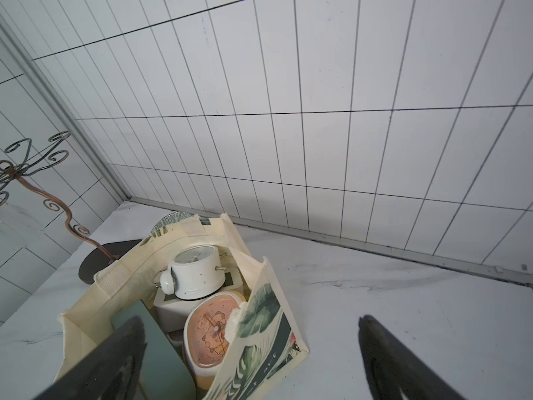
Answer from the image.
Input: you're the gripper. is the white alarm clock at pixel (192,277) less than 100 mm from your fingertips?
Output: No.
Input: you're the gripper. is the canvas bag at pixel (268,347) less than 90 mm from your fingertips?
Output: No.
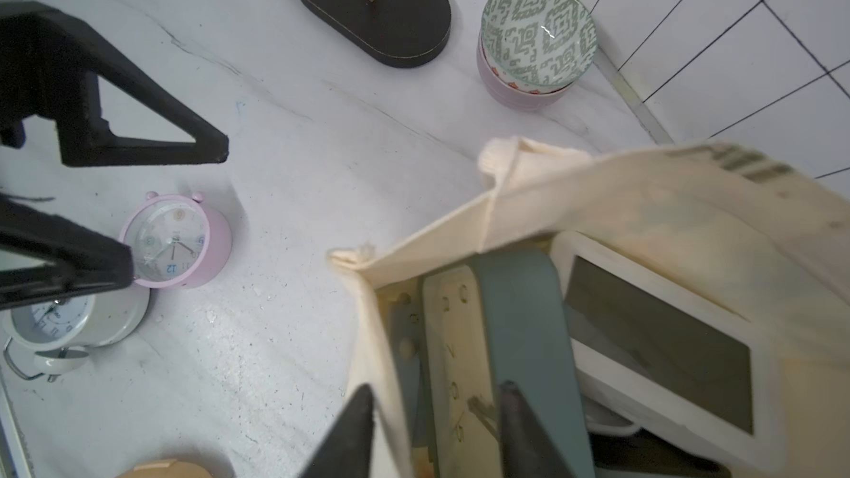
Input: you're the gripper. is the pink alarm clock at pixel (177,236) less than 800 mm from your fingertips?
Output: Yes.
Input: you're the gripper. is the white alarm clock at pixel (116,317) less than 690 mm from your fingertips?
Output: Yes.
